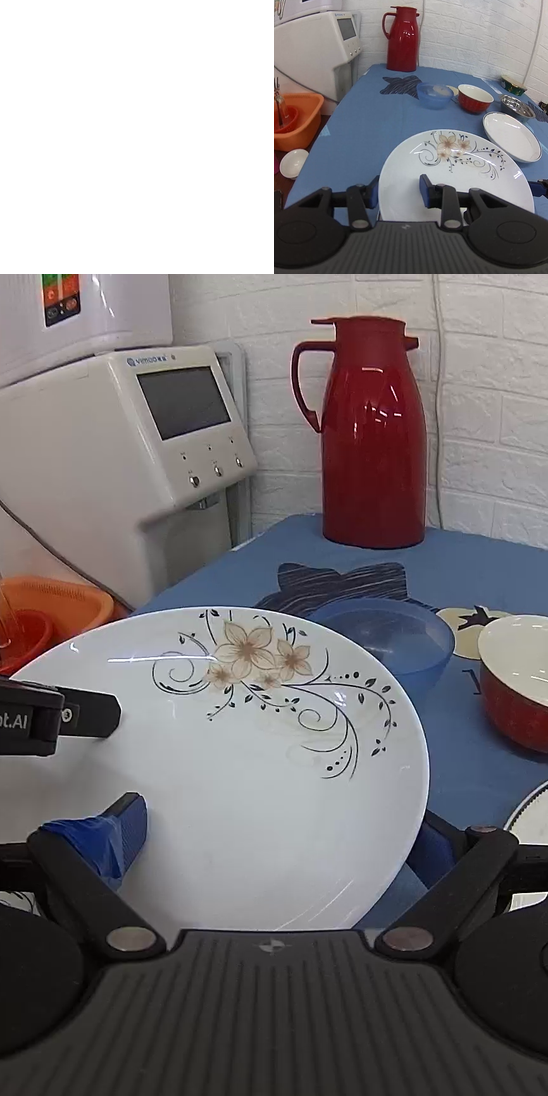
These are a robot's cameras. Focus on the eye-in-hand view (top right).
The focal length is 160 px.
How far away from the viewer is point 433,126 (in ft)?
1.155

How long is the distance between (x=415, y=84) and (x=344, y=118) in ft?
0.963

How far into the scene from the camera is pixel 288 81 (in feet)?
1.654

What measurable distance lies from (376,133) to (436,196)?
0.234 m

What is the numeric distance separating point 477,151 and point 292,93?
2.452 ft

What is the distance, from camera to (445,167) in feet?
0.627

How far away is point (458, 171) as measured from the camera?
189 millimetres

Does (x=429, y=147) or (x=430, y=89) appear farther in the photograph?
(x=430, y=89)

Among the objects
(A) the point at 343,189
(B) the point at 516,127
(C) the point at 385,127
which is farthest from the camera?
(B) the point at 516,127

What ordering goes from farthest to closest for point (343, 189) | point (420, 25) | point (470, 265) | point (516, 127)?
point (420, 25) > point (516, 127) > point (343, 189) > point (470, 265)

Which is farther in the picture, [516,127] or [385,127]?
[516,127]

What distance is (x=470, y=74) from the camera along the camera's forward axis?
764 millimetres

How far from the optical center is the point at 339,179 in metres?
0.223

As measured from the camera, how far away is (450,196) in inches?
3.46

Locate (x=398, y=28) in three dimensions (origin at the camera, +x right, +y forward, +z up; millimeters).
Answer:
(-50, 534, 449)

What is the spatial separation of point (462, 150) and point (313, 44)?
60.6 cm

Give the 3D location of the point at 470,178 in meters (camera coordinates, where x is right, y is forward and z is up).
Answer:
(0.075, 0.183, -0.052)

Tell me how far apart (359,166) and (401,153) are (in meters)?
0.113

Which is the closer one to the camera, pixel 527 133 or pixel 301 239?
pixel 301 239

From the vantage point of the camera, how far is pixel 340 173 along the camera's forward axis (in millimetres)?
231

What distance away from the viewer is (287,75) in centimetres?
48.6

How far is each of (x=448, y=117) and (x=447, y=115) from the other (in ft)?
0.039

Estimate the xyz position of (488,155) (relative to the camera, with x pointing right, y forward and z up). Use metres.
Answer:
(0.105, 0.195, -0.025)
